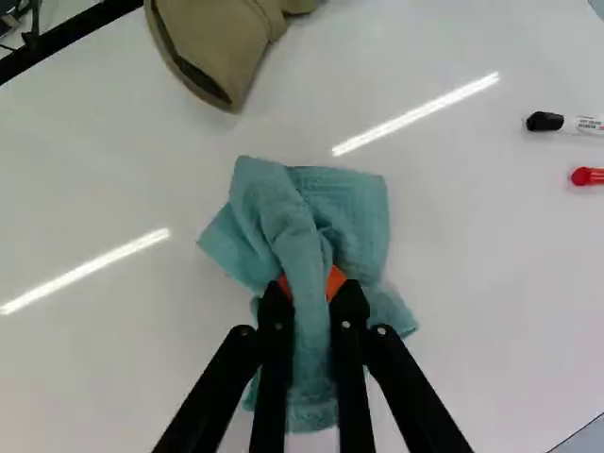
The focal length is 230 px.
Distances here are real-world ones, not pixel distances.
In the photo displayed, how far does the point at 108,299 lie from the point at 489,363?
14.00 inches

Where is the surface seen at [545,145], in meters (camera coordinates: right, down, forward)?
(0.236, -0.090, 0.219)

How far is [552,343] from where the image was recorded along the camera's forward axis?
199 mm

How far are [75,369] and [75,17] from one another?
1.252ft

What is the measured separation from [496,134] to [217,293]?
0.313m

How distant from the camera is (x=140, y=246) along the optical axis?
214mm

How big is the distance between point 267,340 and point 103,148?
263 millimetres

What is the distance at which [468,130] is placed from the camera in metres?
0.222

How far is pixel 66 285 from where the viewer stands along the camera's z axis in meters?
0.210

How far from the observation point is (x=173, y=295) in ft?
0.684

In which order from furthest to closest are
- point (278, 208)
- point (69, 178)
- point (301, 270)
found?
1. point (69, 178)
2. point (278, 208)
3. point (301, 270)

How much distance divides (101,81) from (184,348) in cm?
29.2

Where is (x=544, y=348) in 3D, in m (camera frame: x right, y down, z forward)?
(0.213, 0.103, 0.199)

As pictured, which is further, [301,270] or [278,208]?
[278,208]

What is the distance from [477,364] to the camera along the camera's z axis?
0.199 metres

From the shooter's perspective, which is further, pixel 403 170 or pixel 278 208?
pixel 403 170

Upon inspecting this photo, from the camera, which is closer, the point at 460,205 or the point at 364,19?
the point at 460,205

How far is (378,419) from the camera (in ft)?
0.640

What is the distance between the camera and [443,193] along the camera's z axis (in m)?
0.216

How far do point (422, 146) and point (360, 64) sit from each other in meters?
0.108

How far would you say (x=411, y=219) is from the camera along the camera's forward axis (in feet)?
0.700

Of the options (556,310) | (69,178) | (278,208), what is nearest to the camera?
(278,208)

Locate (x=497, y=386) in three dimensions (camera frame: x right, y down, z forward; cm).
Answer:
(16.7, 13.5, 19.6)
